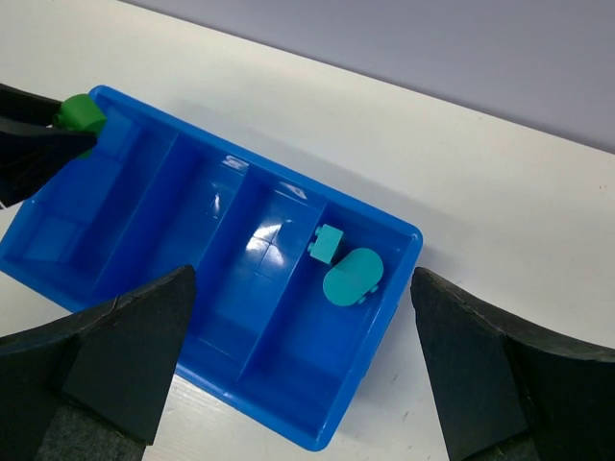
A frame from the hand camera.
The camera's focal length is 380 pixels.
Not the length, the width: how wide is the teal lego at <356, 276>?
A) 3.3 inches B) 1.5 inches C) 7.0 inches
B
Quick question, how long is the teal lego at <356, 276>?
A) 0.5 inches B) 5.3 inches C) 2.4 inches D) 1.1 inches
C
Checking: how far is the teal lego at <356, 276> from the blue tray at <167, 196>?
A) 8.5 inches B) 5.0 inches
A
